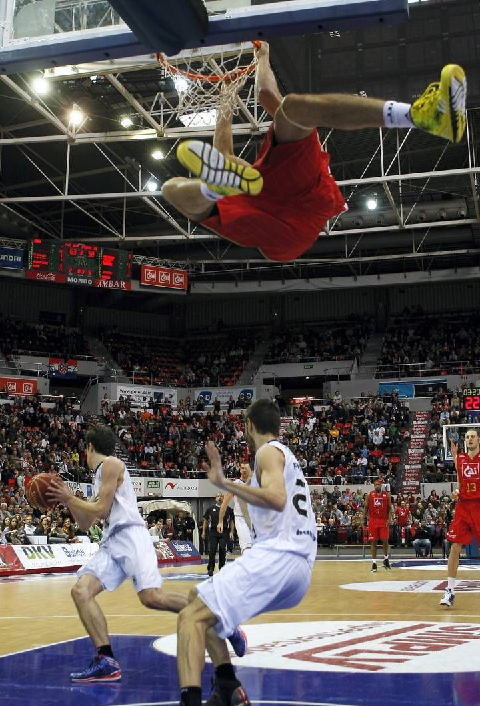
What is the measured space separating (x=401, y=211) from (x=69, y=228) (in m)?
15.7

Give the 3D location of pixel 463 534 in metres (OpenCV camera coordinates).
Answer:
(2.82, 2.29, 9.32)

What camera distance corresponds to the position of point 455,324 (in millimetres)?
37997

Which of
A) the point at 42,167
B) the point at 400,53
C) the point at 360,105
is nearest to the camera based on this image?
the point at 360,105

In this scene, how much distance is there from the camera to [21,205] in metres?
30.6

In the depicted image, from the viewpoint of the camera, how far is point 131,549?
18.1ft

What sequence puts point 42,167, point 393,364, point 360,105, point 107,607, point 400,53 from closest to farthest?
point 360,105
point 107,607
point 400,53
point 42,167
point 393,364

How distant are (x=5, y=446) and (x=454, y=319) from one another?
2387 cm

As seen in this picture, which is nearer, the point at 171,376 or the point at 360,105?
the point at 360,105

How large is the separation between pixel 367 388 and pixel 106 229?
47.2ft

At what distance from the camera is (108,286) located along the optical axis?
2973 cm

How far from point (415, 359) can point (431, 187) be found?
32.8 ft

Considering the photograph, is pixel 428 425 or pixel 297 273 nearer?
pixel 428 425

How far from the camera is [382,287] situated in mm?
39630

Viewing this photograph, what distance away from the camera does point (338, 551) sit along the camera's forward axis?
2337 cm

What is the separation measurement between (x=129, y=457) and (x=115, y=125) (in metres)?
12.8

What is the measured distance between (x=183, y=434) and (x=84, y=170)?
1172 cm

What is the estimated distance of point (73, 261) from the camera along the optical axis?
28.8 meters

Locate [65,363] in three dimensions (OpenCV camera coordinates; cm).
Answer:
(-824, 50, 3481)

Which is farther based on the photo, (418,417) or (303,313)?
(303,313)

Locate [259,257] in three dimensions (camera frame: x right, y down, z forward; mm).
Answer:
(899, -4392, 33870)

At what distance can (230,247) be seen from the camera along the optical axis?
3481 centimetres

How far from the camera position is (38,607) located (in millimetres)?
9719
